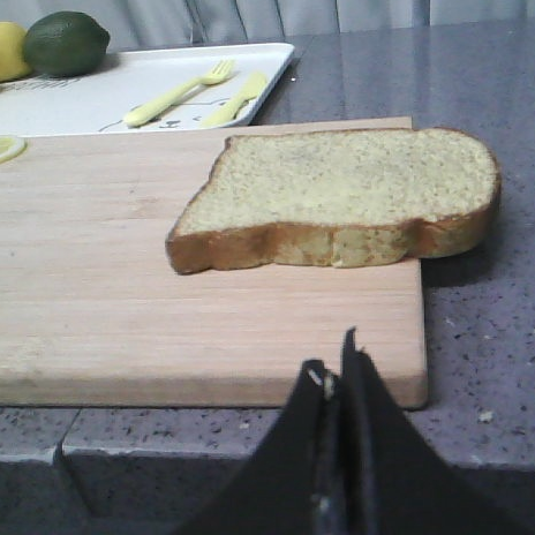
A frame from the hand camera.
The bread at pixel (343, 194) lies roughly 5.9 inches from the fingertips.
